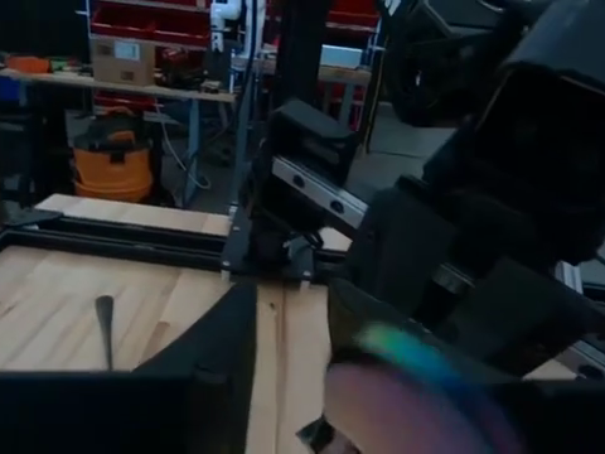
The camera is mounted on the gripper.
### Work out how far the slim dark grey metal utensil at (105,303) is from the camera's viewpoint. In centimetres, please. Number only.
47.5

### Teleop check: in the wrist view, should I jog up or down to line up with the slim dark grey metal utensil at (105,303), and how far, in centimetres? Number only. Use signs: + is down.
18.7

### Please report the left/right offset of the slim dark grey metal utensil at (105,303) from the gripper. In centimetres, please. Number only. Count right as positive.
-19.6

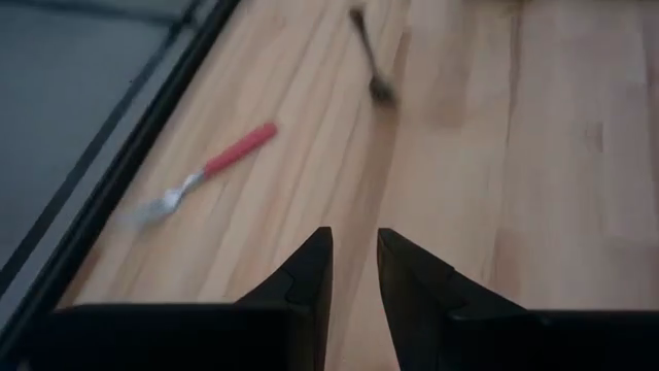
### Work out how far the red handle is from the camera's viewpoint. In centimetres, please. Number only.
37.6

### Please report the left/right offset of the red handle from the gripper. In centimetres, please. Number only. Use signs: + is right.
-9.2

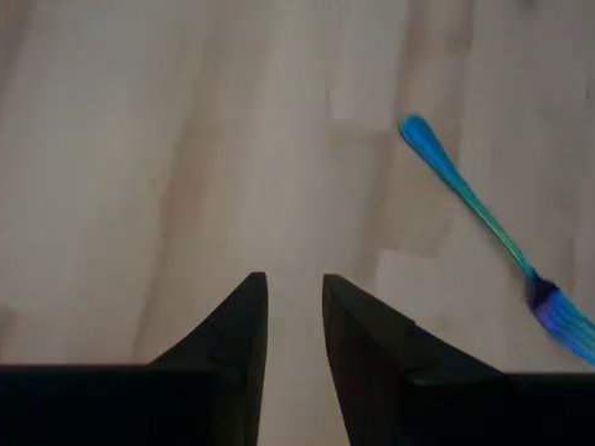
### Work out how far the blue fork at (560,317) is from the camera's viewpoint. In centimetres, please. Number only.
26.5

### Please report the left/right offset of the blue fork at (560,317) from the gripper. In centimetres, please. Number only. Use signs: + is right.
18.5

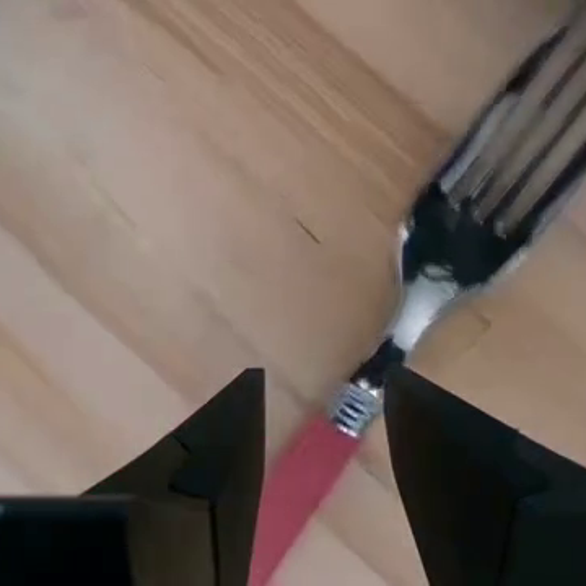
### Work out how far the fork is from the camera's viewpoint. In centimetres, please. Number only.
12.0

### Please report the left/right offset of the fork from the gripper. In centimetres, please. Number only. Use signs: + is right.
3.6

